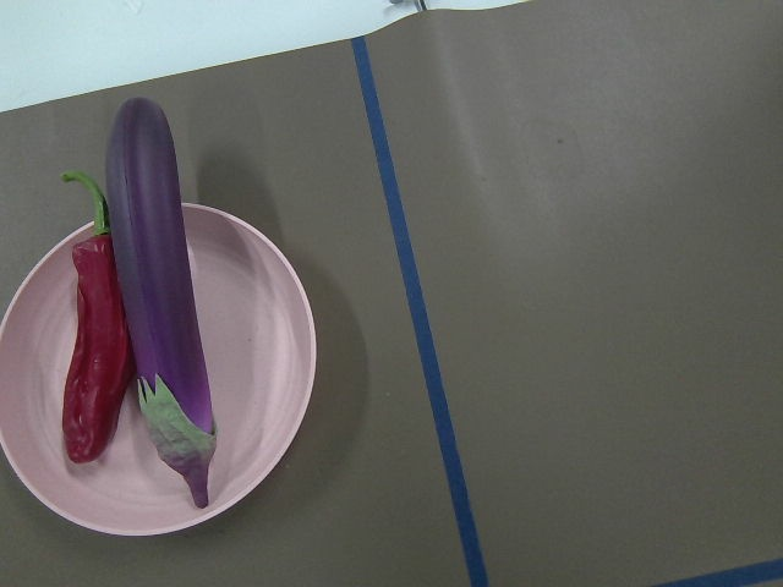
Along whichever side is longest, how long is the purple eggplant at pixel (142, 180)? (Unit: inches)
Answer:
roughly 9.2 in
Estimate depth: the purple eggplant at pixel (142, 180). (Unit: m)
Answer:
roughly 0.327 m
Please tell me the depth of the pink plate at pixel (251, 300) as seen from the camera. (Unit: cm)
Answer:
roughly 37.1 cm
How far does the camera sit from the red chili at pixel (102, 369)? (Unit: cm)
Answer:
roughly 33.4 cm
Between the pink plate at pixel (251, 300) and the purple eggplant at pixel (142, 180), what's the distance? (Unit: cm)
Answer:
roughly 9.7 cm
